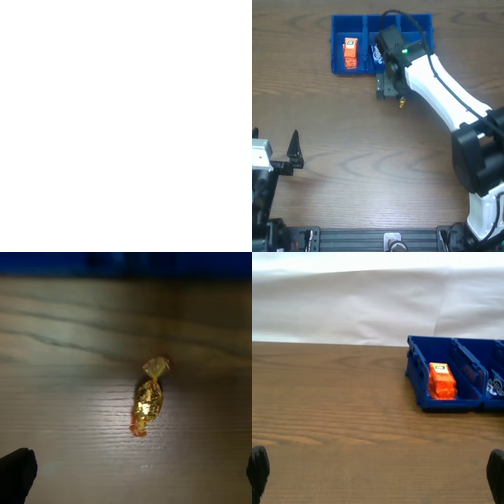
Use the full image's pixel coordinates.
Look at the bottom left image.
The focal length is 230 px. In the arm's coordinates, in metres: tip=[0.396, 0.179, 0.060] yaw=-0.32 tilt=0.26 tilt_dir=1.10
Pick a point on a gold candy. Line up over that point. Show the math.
Gold candy: at (148, 396)
Where the gripper would land: (141, 404)
Offset right in the picture ≈ 0.005 m
Offset up in the picture ≈ 0.005 m
Picture right, in the arm's axes = (cos(yaw), sin(yaw)) = (cos(-0.32), sin(-0.32)) = (0.949, -0.315)
Picture up, in the arm's axes = (-sin(yaw), cos(yaw)) = (0.315, 0.949)
Move = offset right * picture right + offset up * picture up = 0.005 * (0.949, -0.315) + 0.005 * (0.315, 0.949) = (0.006, 0.003) m
Target = tip + move = (0.396, 0.179) + (0.006, 0.003) = (0.402, 0.182) m
Distance to move = sqrt(0.006^2 + 0.003^2) = 0.007 m
Lined up already (within 0.02 m)? 0.007 < 0.02, so yes
